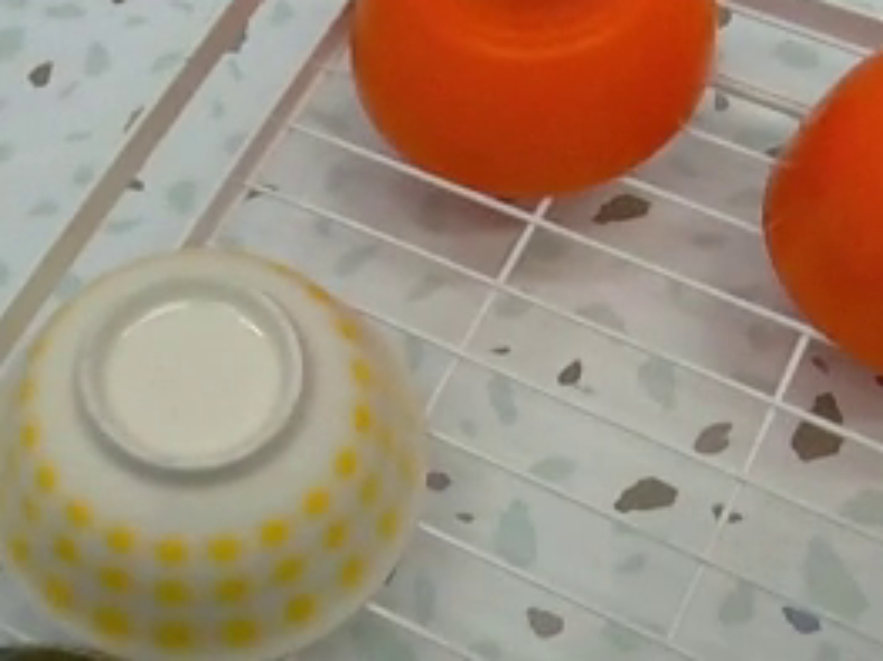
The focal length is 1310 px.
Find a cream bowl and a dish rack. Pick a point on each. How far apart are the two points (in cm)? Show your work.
Cream bowl: pixel (203, 437), depth ≈ 30.4 cm
Dish rack: pixel (686, 504), depth ≈ 39.4 cm
Difference across the image ≈ 14.3 cm
Depth difference = 39.4 - 30.4 = 9.0 cm
Total distance = √(difference across the image² + depth difference²) = √(14.3² + 9.0²) = 16.9 cm
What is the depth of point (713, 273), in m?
0.43
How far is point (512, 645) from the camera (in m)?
0.38
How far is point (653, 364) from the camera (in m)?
0.42
